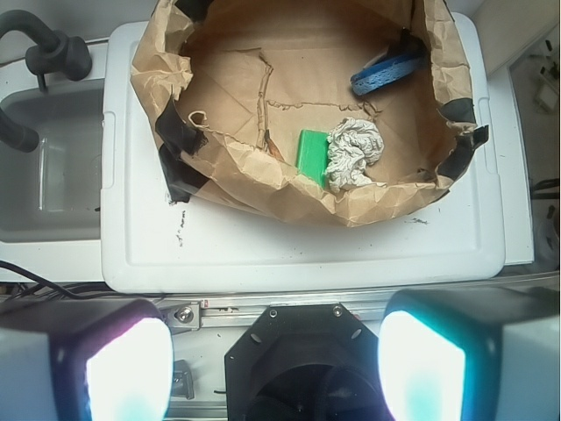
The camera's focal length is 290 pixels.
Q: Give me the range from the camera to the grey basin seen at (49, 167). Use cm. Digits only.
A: 30.2
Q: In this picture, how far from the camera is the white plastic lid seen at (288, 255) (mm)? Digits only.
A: 286
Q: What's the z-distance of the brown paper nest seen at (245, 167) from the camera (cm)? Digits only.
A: 17.8
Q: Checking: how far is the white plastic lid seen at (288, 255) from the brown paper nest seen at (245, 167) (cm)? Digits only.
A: 13.3
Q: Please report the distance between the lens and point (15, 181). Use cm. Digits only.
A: 30.1
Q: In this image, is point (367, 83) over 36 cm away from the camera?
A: no
